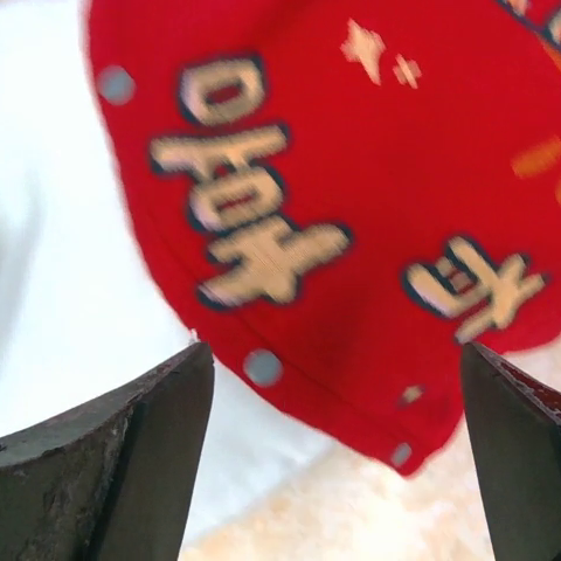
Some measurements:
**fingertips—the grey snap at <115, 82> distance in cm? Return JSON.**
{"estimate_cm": 15.2}

